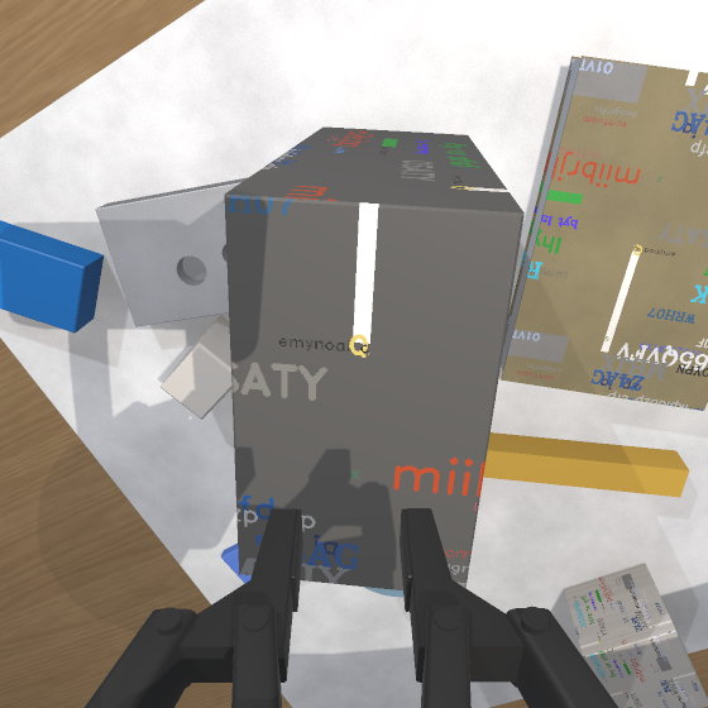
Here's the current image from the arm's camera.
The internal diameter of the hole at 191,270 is 0.7 inches.
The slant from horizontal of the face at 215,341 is 90°.
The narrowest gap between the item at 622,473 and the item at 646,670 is 2.9 inches.
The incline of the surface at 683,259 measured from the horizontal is 0°.
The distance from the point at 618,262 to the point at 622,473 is 5.5 inches.
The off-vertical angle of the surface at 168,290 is 90°.
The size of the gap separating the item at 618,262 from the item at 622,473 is 1.7 inches.
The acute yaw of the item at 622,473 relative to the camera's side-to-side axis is 3°.
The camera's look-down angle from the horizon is 65°.
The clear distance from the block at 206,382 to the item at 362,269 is 1.5 inches.
